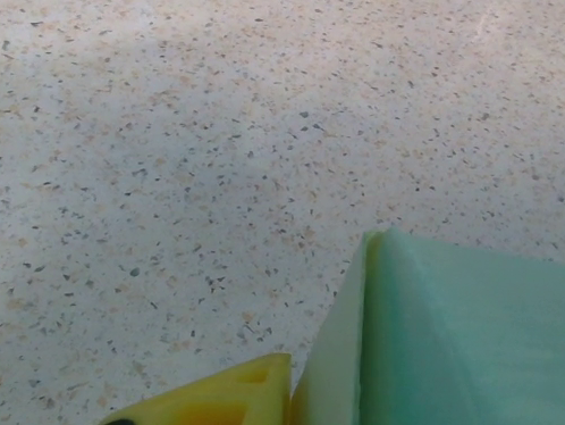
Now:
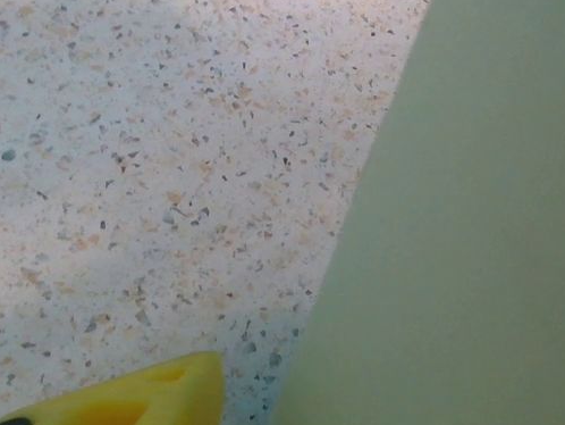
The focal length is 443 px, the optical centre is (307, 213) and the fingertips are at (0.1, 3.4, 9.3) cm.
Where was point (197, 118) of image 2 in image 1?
[271, 253]
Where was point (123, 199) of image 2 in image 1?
[209, 314]
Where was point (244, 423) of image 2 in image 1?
out of view
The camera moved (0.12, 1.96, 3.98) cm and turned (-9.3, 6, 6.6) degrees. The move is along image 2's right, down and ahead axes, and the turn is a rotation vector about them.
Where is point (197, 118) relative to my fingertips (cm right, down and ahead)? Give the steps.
In image 1: (271, 253)
Lens distortion: small
With the camera's turn undone = (271, 253) rotated by (9.3, -6, -6.6) degrees = (225, 188)
Disparity in y = 188 - 118 = 70 px
Pixels from centre = 188 - 213 = -25 px
Depth = (focal length * move down - pixels from centre * move ahead) / disparity = (443 * 1.96 - (-25) * 3.98) / 70 = (868.28 - (-99.5)) / 70 = 967.78 / 70 = 13.8 cm
Right of the camera = (x - centre x) * depth / focal length = (197 - 307) * 13.8 / 443 = -3.4 cm
Down from the camera = (y - centre y) * depth / focal length = (118 - 213) * 13.8 / 443 = -3.0 cm
Offset = (right, down, depth) - fingertips = (-3.4, -3.0, 13.8) - (0.1, 3.4, 9.3) = (-3.5, -6.4, 4.5) cm
Between the fingers? no
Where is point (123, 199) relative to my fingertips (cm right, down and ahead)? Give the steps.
In image 1: (209, 314)
Lens distortion: small
With the camera's turn undone = (209, 314) rotated by (9.3, -6, -6.6) degrees = (171, 255)
Disparity in y = 255 - 199 = 56 px
Pixels from centre = 255 - 213 = 42 px
Depth = (focal length * move down - pixels from centre * move ahead) / disparity = (443 * 1.96 - 42 * 3.98) / 56 = (868.28 - 167.16) / 56 = 701.12 / 56 = 12.5 cm
Right of the camera = (x - centre x) * depth / focal length = (123 - 307) * 12.5 / 443 = -5.2 cm
Down from the camera = (y - centre y) * depth / focal length = (199 - 213) * 12.5 / 443 = -0.4 cm
Offset = (right, down, depth) - fingertips = (-5.2, -0.4, 12.5) - (0.1, 3.4, 9.3) = (-5.3, -3.8, 3.2) cm
Between the fingers? no
